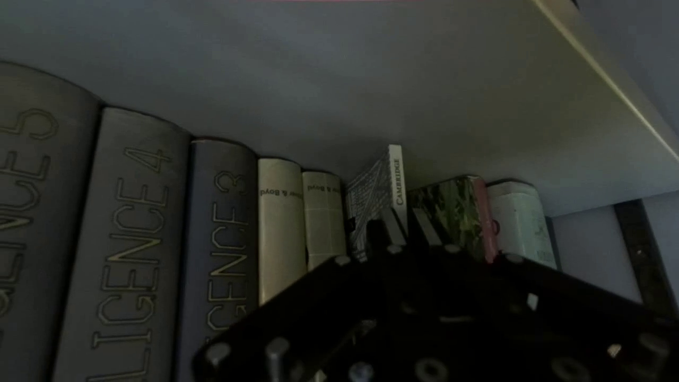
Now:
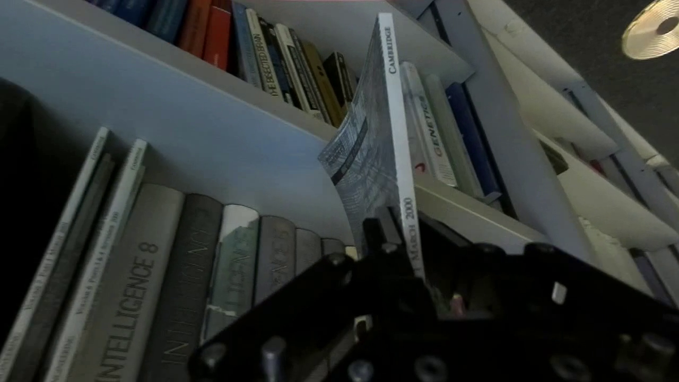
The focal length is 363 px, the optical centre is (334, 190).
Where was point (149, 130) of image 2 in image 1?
out of view
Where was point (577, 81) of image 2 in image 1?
out of view
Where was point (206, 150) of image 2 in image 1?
out of view
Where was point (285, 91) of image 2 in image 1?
out of view
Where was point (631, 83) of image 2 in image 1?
out of view
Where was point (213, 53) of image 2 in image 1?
out of view
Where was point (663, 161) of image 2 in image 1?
out of view
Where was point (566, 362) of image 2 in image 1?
on the gripper
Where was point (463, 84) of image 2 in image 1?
out of view
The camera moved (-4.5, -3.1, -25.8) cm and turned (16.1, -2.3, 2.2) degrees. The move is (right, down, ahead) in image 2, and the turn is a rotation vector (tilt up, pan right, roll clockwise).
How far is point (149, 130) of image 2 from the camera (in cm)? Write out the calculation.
Same point in image 1: out of view, so can't triangulate
Estimated depth: about 29.3 cm
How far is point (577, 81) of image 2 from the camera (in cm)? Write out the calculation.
Same point in image 1: out of view, so can't triangulate
Estimated depth: about 166.5 cm
